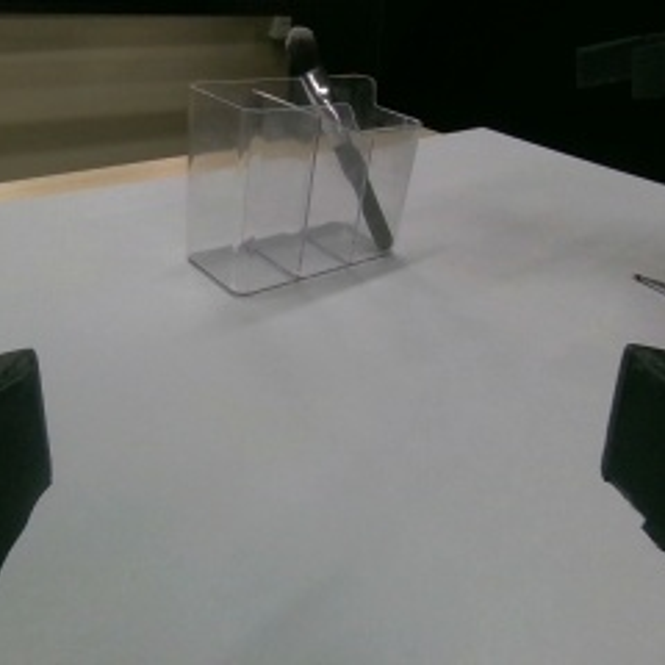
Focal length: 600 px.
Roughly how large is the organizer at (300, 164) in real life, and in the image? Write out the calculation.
True size ≈ 13.0 cm
Edge pixels: (189, 185), (405, 185)
Size in the image = 405 − 189 = 216 px
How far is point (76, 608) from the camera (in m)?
0.174
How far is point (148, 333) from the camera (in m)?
0.295
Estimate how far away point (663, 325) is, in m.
0.345
